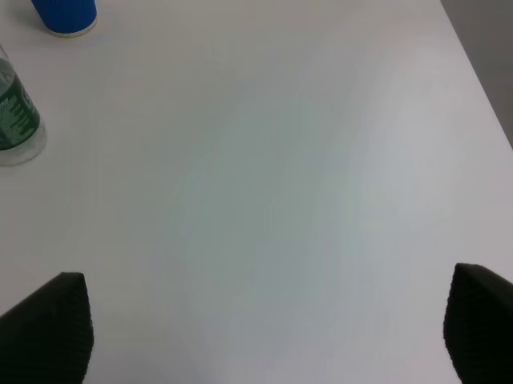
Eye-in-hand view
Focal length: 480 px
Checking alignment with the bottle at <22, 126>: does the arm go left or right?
left
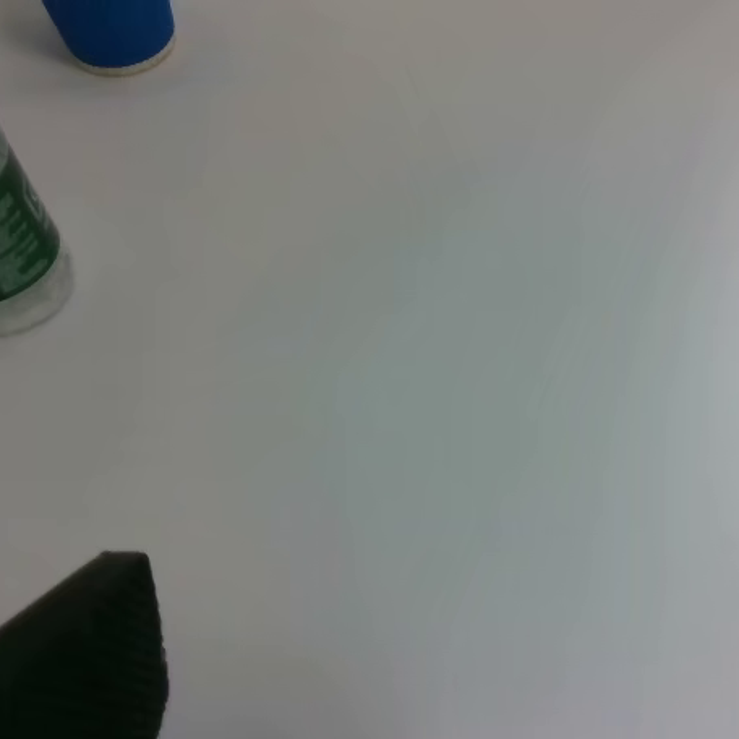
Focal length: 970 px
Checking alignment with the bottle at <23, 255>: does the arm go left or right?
left
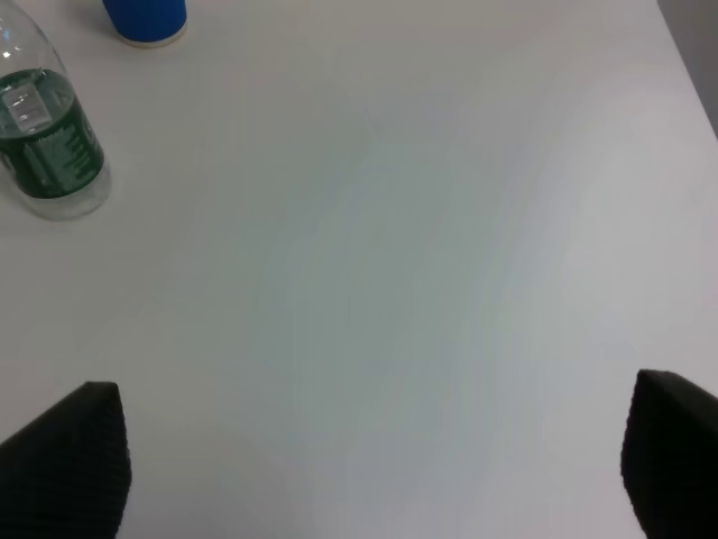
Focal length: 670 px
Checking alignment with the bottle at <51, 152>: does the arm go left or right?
left
